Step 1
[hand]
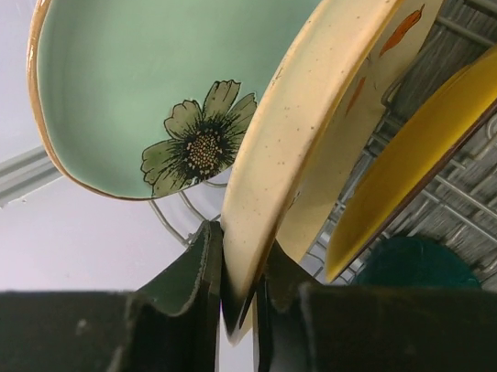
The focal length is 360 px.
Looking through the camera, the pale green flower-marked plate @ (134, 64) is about 15.9 cm away.
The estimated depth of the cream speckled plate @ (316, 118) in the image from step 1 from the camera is 7.5 cm.
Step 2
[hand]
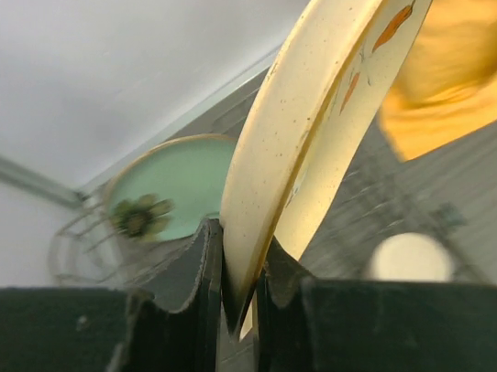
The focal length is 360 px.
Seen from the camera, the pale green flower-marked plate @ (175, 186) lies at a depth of 46.3 cm.
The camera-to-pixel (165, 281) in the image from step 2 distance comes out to 8.3 cm.
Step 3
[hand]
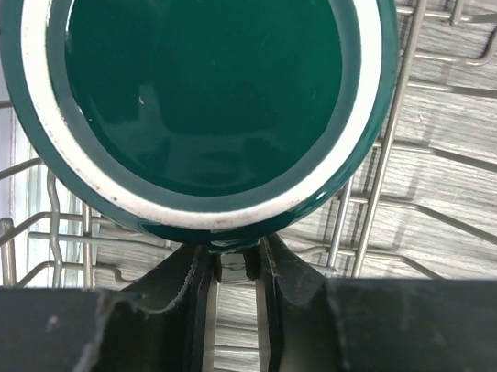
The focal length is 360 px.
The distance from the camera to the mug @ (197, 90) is 10.5 cm.
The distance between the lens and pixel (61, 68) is 9.2 cm.
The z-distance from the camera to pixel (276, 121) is 10.4 cm.
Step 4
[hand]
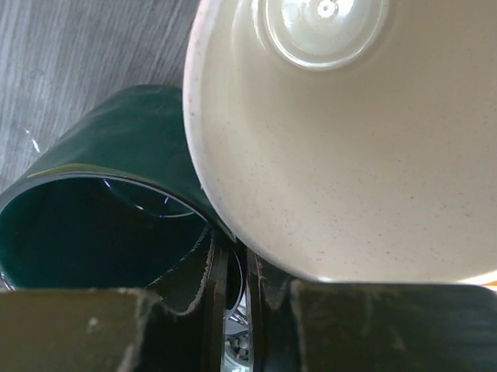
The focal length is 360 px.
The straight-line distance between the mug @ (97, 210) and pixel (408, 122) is 14.5 cm.
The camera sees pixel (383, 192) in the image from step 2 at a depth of 48.2 cm.
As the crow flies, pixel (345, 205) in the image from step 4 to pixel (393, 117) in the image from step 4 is 4.6 cm.
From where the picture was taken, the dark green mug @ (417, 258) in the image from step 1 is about 26.1 cm away.
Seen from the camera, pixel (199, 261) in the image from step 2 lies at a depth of 9.6 cm.
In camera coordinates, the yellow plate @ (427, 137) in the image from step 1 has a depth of 11.5 cm.
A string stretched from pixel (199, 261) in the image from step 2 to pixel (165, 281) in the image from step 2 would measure 1.4 cm.
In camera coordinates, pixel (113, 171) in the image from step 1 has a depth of 18.8 cm.
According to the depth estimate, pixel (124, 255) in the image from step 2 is 57.8 cm from the camera.
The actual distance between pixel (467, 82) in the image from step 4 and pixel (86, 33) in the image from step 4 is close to 16.4 cm.
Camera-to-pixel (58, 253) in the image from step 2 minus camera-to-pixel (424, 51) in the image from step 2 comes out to 11.0 cm.
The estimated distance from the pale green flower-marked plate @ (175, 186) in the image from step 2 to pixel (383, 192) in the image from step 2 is 27.5 cm.
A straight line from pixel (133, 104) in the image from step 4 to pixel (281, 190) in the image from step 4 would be 8.1 cm long.
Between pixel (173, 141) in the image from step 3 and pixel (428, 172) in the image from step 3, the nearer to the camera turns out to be pixel (173, 141) in the image from step 3.
